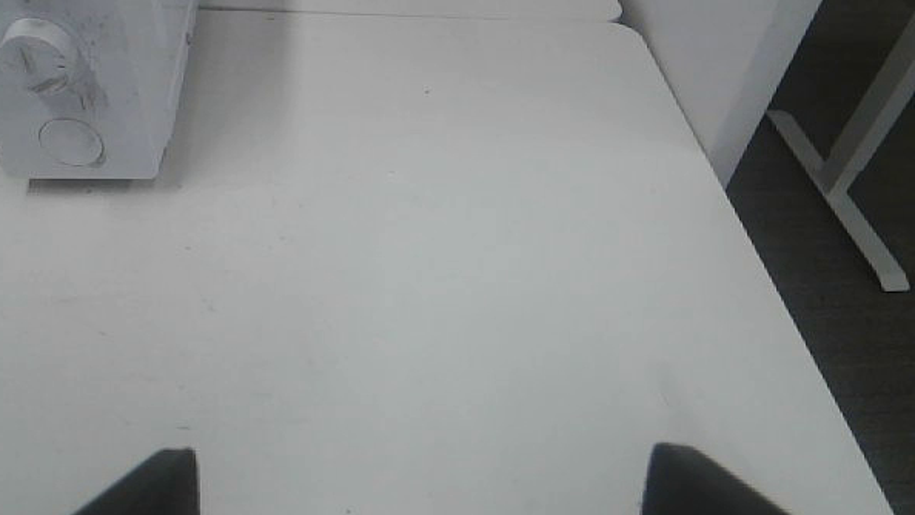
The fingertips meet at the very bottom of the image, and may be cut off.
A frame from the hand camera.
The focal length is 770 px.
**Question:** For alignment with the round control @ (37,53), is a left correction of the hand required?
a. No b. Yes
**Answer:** b. Yes

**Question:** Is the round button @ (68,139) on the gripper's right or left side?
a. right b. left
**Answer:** b. left

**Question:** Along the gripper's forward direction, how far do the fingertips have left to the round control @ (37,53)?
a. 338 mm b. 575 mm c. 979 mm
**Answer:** a. 338 mm

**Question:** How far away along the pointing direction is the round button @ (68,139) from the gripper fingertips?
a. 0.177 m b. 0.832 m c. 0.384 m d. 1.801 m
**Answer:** c. 0.384 m

